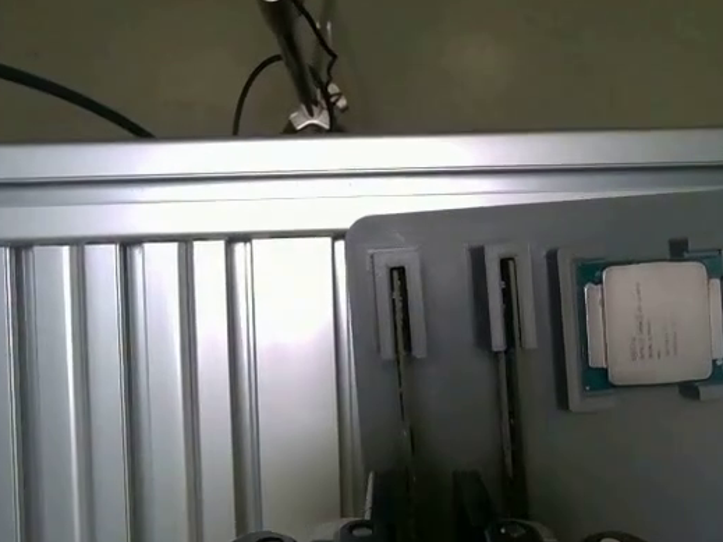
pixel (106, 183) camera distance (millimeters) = 208
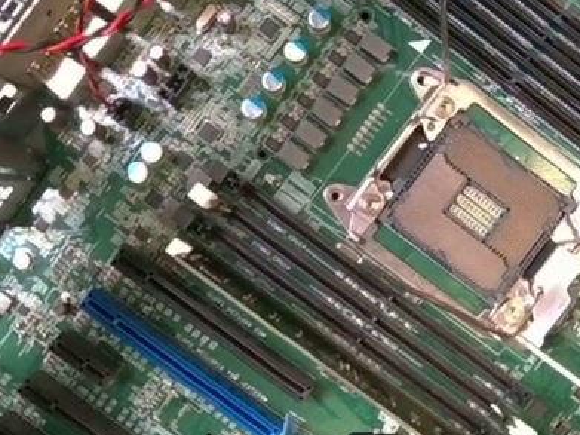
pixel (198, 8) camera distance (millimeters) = 229
